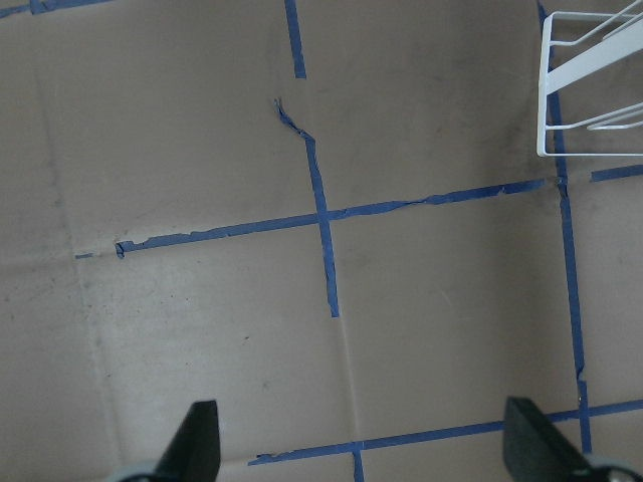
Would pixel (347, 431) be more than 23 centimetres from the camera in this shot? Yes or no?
Yes.
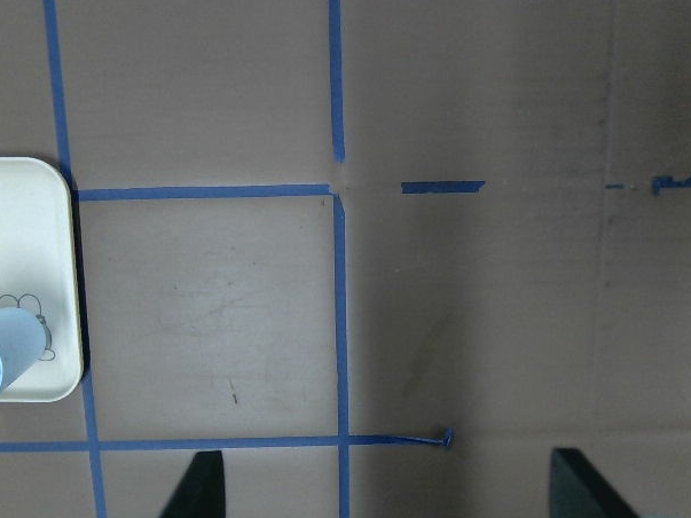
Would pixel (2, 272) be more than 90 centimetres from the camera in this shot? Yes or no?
No.
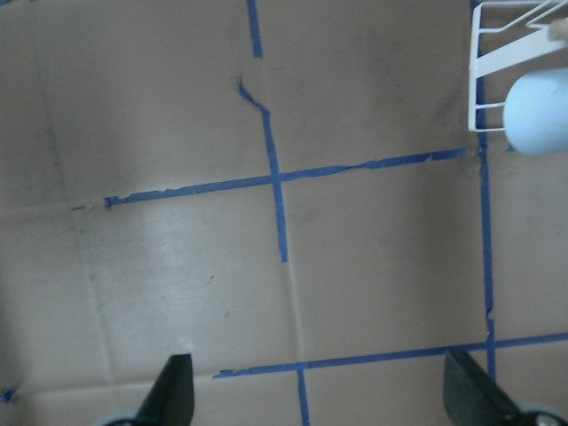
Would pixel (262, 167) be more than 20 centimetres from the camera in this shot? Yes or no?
Yes.
